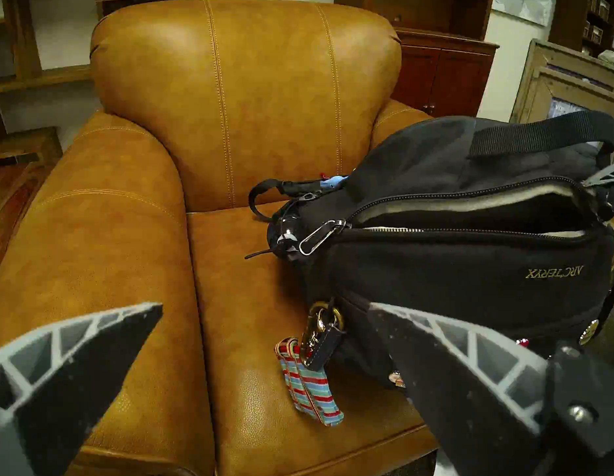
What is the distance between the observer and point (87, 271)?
302 millimetres

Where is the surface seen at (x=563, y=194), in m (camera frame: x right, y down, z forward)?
(0.164, -0.026, 0.193)

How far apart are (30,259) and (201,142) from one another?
17.90 inches

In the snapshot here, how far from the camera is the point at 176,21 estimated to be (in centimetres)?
61.8

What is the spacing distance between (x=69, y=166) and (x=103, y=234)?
0.771 ft

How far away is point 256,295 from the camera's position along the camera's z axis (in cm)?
50.5

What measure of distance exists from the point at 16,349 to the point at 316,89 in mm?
788

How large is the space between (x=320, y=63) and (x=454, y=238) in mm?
674

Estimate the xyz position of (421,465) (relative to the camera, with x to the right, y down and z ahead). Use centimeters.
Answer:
(28.5, 54.7, 73.2)

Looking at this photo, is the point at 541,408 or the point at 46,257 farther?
the point at 46,257

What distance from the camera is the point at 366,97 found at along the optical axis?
819mm

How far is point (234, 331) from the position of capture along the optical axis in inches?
17.78

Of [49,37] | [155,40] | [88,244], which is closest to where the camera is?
[88,244]

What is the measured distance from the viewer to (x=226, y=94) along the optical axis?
66.8 centimetres

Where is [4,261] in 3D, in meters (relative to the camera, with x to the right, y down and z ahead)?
(-0.364, 0.033, 0.311)

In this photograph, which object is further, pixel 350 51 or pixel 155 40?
pixel 350 51

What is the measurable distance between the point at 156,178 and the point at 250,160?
0.803 ft

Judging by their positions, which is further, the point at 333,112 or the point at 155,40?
the point at 333,112

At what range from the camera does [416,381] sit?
0.09 metres

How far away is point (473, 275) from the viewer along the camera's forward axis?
0.20 m

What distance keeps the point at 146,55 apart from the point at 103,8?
0.79 meters

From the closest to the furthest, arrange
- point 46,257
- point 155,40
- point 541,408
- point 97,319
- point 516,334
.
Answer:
point 541,408 < point 97,319 < point 516,334 < point 46,257 < point 155,40

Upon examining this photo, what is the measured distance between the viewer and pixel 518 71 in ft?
8.09
